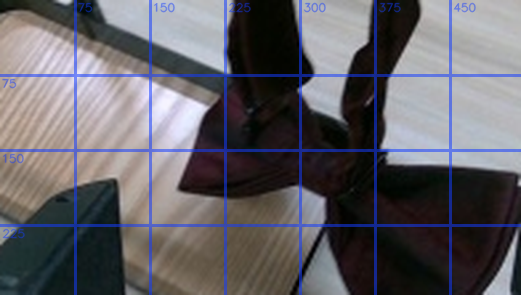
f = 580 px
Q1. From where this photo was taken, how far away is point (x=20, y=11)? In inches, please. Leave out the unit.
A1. 11.7

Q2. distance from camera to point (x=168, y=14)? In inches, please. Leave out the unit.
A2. 12.1

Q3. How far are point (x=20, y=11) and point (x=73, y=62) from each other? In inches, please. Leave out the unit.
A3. 1.7

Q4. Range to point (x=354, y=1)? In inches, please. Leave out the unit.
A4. 12.1

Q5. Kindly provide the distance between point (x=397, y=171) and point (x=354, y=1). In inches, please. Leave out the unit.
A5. 6.5

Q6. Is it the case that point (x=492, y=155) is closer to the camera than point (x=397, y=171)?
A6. No.

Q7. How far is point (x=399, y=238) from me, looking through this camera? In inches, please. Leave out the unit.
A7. 6.1

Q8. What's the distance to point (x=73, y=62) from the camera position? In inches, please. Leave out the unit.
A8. 11.3

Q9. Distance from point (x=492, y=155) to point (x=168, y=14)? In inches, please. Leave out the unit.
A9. 7.0

